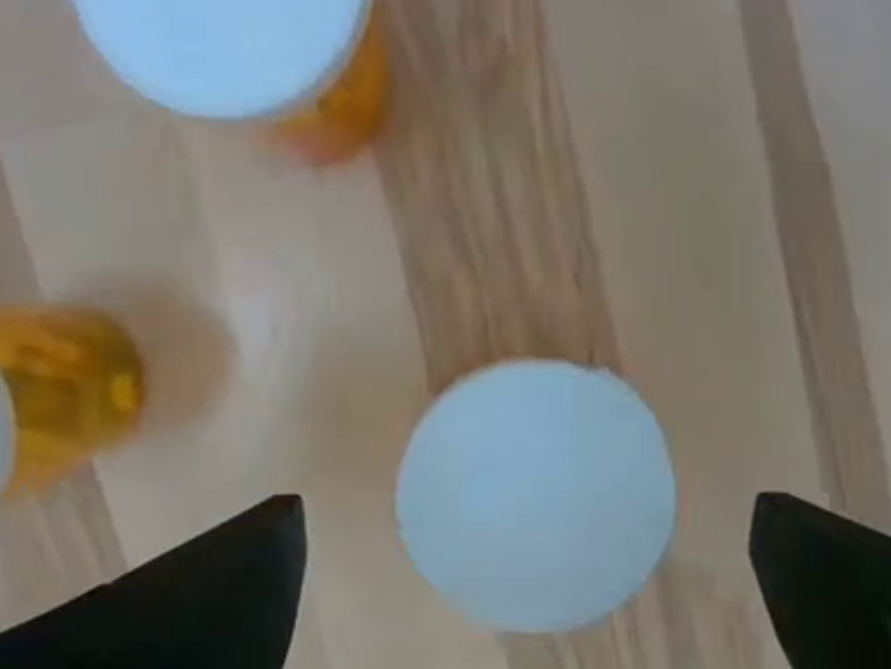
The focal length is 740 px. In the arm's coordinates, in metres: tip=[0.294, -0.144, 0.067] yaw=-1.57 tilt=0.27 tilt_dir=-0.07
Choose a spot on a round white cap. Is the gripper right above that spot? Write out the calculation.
Round white cap: pixel (537, 482)
Going straight down, the gripper lands at: (531, 514)
Offset right in the picture ≈ 0.001 m
Offset up in the picture ≈ 0.005 m
Picture right, in the arm's axes = (cos(yaw), sin(yaw)) = (cos(-1.57), sin(-1.57)) = (0.001, -1.000)
Picture up, in the arm's axes = (-sin(yaw), cos(yaw)) = (1.000, 0.001)
Move = offset right × picture right + offset up × picture up = 0.001 × (0.001, -1.000) + 0.005 × (1.000, 0.001) = (0.005, -0.001) m
Goal = tip + move = (0.294, -0.144) + (0.005, -0.001) = (0.299, -0.145) m
Length of the move = √(0.005² + (-0.001)²) = 0.005 m
Lined up (within 0.02 m)? 0.005 < 0.02, so yes
